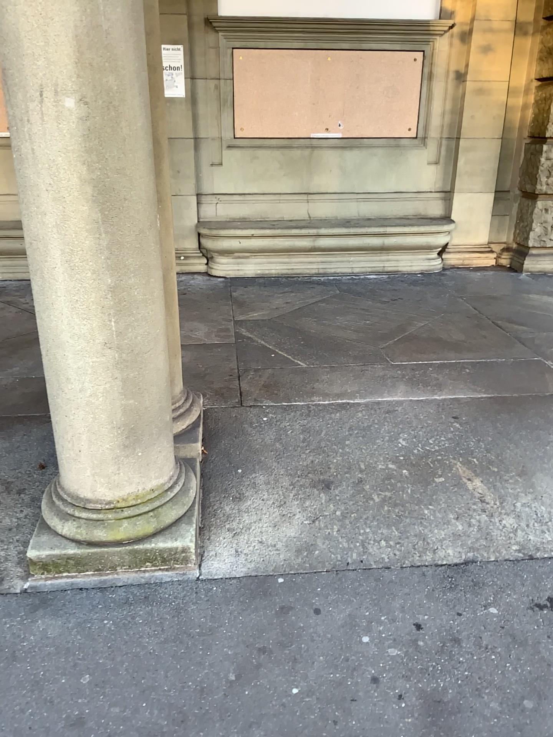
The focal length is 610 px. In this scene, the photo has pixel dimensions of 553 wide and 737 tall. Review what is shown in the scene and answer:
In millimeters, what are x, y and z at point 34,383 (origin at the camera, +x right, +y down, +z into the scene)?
(-1423, 133, 3600)

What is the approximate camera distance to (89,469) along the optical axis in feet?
6.86

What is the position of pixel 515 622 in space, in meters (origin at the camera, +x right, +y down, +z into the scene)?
(0.77, 0.84, 1.95)

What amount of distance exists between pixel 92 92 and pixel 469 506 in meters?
2.04

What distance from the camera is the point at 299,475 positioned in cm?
272

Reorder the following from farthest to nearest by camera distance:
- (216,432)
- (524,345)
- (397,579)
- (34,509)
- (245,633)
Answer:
1. (524,345)
2. (216,432)
3. (34,509)
4. (397,579)
5. (245,633)

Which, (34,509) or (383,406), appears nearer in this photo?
(34,509)

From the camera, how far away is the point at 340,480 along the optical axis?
8.78 ft

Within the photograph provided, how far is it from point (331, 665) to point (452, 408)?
181cm

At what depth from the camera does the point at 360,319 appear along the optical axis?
15.4 ft

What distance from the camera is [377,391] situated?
350 centimetres

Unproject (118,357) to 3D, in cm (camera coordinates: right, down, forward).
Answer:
(-50, -1, 193)

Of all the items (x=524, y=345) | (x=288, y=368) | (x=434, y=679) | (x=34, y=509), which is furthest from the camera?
(x=524, y=345)

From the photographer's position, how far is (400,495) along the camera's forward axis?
258 centimetres

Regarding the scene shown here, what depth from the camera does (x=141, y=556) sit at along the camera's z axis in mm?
2131

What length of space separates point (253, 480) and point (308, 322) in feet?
7.04

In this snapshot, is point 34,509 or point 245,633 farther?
point 34,509

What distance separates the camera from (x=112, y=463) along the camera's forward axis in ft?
6.83

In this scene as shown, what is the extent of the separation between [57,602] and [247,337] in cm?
257

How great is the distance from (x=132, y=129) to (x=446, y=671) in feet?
5.96

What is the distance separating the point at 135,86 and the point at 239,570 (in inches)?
63.1

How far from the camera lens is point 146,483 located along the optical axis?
216 cm

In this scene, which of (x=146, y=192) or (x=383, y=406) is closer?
(x=146, y=192)
